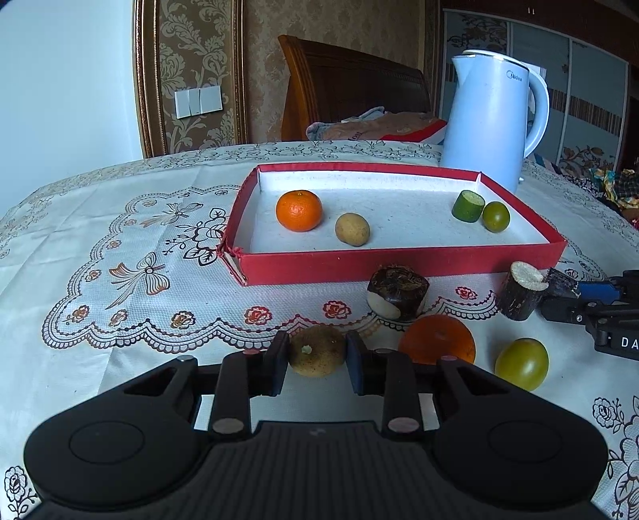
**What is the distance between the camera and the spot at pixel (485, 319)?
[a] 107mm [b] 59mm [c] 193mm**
[c]

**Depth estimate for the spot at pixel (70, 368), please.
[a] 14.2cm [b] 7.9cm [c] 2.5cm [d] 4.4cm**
[a]

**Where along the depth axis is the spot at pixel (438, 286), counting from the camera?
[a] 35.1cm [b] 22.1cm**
[b]

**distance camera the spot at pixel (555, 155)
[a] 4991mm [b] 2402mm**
[b]

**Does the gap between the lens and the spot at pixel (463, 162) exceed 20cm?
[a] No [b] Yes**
[b]

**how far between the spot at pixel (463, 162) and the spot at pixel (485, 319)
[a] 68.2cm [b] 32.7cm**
[b]

